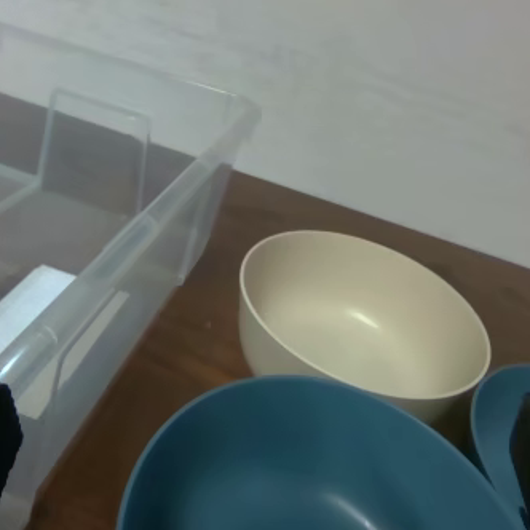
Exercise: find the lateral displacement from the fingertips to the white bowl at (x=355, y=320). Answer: right 7.7 cm
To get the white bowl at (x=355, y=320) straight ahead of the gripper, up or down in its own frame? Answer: down
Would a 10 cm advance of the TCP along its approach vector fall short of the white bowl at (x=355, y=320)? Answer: yes
